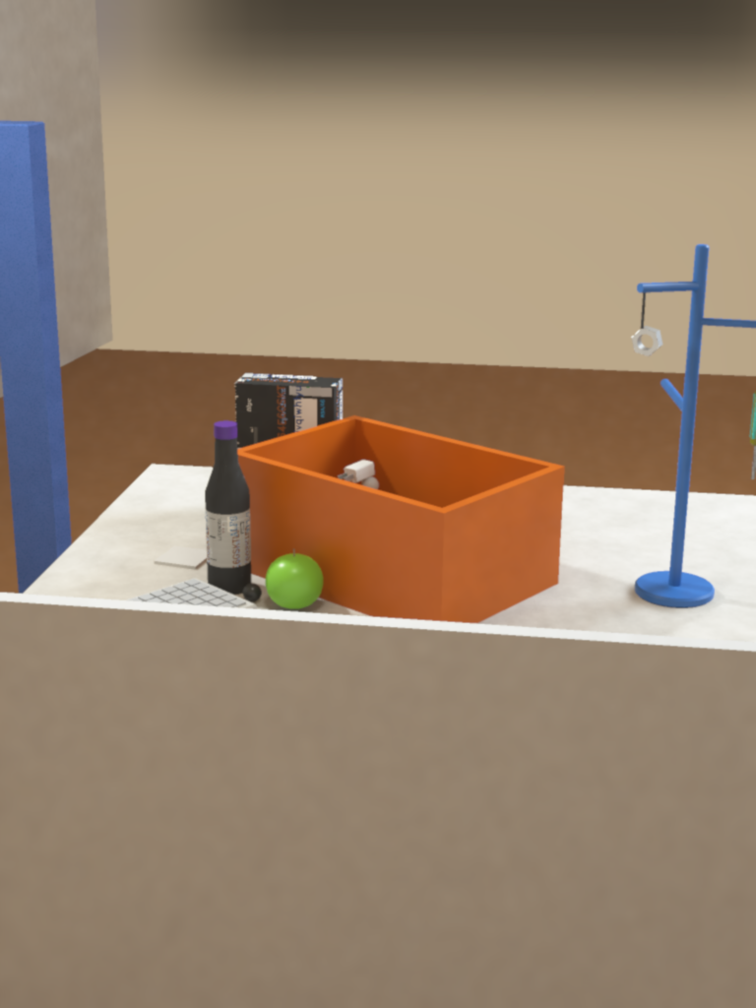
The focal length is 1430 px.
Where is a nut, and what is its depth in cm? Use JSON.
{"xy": [655, 337], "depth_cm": 176.9}
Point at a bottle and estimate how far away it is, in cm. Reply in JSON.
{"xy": [227, 516], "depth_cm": 188.9}
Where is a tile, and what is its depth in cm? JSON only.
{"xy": [183, 557], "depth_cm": 204.5}
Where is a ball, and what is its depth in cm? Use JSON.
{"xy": [252, 592], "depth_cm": 189.0}
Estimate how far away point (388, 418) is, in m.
5.617
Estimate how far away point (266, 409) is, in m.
2.155
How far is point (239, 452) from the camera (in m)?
1.969
